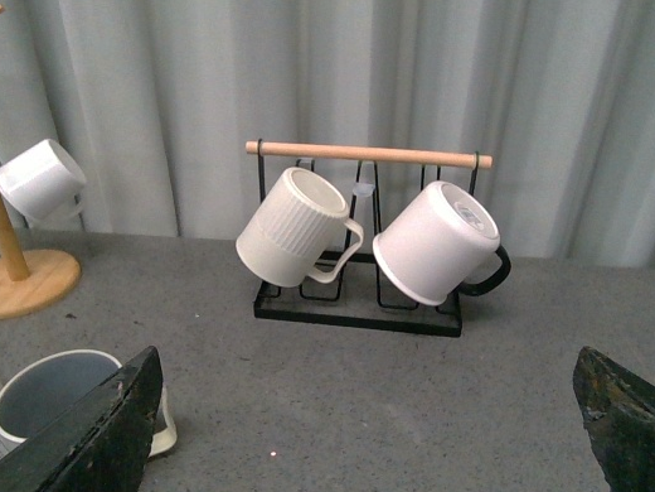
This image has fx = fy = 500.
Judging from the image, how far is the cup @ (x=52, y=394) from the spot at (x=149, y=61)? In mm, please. 395 millimeters
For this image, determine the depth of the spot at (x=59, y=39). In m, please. 0.587 meters
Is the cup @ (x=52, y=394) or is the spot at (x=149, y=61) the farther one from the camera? The spot at (x=149, y=61)
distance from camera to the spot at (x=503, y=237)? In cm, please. 69.7 centimeters
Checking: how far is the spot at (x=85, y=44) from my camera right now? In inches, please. 21.8 inches
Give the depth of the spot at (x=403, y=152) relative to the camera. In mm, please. 513 millimeters
